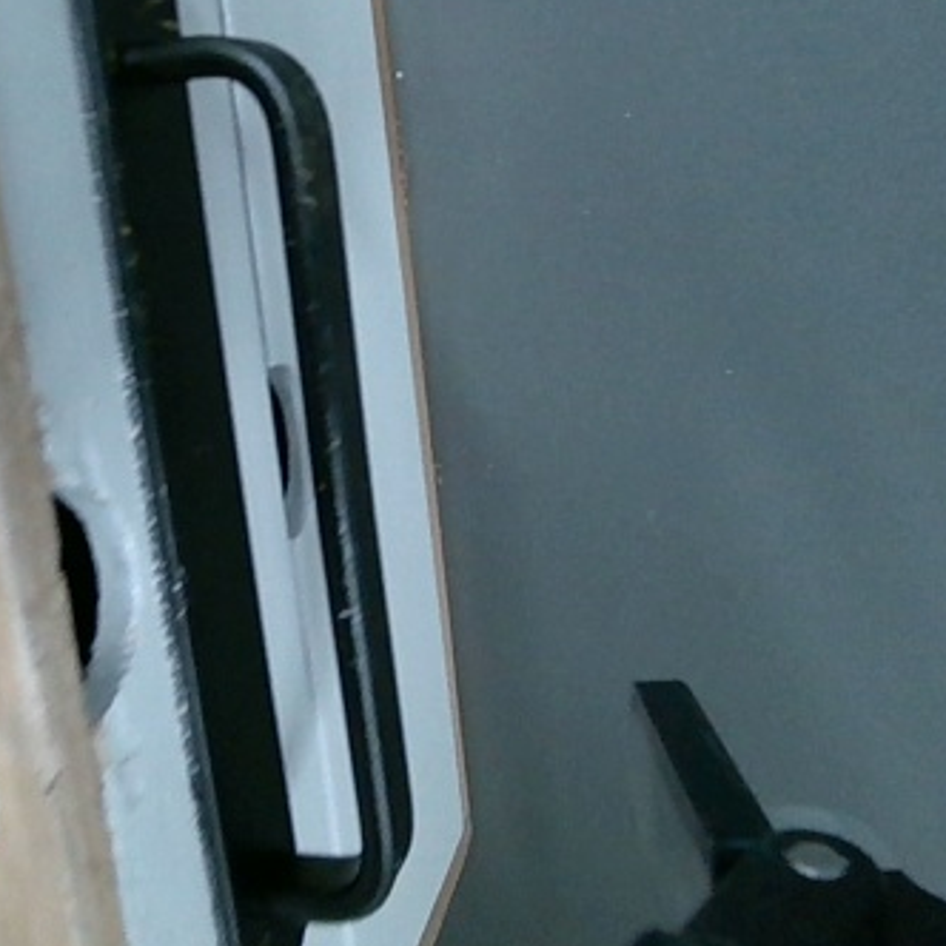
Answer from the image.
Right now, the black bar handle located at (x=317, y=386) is 6.0 centimetres from the gripper tips.
